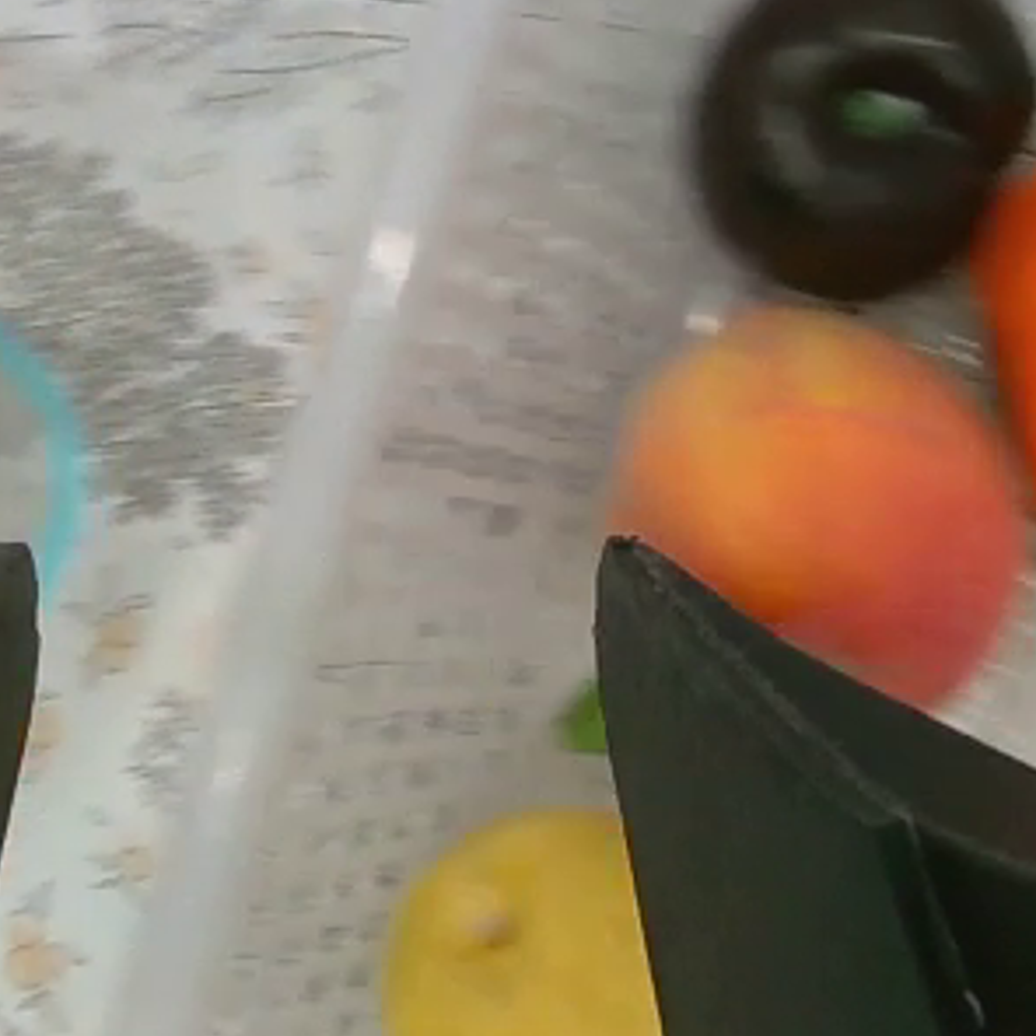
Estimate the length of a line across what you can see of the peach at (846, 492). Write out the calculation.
Actual size ≈ 6.9 cm
Edge pixels: (653, 380), (1016, 591)
Apparent size = √((1016 − 653)² + (591 − 380)²) = 420 px
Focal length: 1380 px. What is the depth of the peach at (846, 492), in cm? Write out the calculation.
Distance from the camera = focal length × actual size / apparent size = 1380 × 6.9 / 420 = 22.7 cm
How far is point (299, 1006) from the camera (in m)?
0.255
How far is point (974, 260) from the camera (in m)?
0.241
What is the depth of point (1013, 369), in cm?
22.0
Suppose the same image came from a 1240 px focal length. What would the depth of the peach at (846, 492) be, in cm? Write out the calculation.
Distance from the camera = focal length × actual size / apparent size = 1240 × 6.9 / 420 = 20.4 cm
